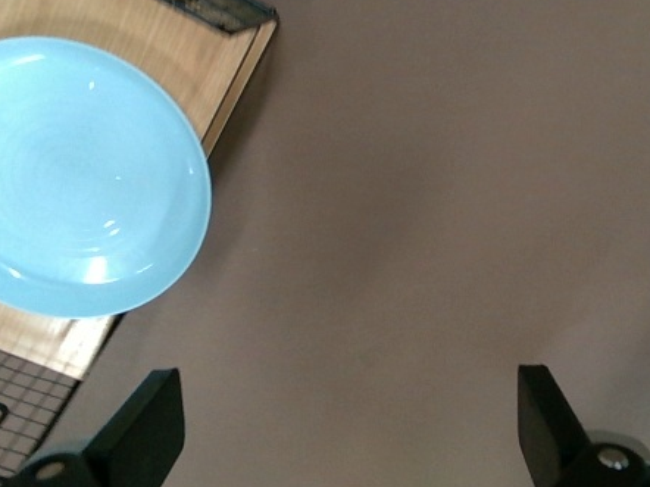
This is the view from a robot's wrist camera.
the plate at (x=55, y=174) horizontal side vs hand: Left
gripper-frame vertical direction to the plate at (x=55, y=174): Up
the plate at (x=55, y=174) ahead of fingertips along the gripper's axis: 20.3 centimetres
